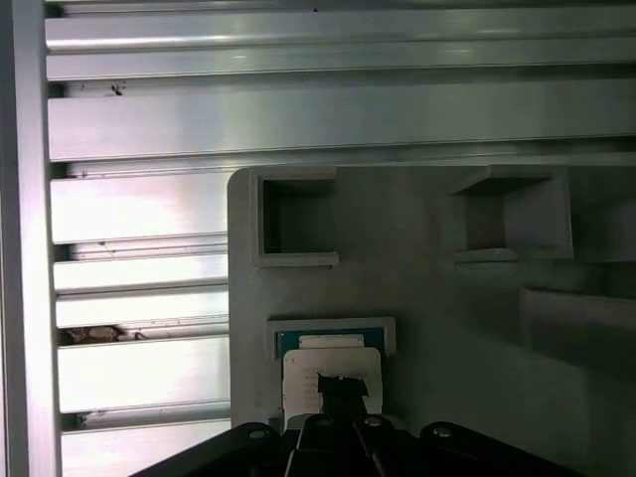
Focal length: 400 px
distance from camera to the surface at 594,243? Tell me briefly. It's roughly 0.19m from the lens.
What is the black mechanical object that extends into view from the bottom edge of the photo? A gripper
What is the depth value of the surface at 486,368? Tell me briefly. Looks like 0.19m.
Estimate depth: the cpu at pixel 301,372. Tell me briefly. Its depth is about 0.17m.
Please tell me the depth of the surface at 595,33 as seen from the camera. Tell me briefly. That's 0.21m.
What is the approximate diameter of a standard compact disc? About 12 centimetres
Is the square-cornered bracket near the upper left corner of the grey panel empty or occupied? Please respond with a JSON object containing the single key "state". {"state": "empty"}
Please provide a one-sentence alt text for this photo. A grey panel with raised brackets lies over a surface of silver metal slats.
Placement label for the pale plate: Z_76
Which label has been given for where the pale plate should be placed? The label given for the pale plate is Z_76.
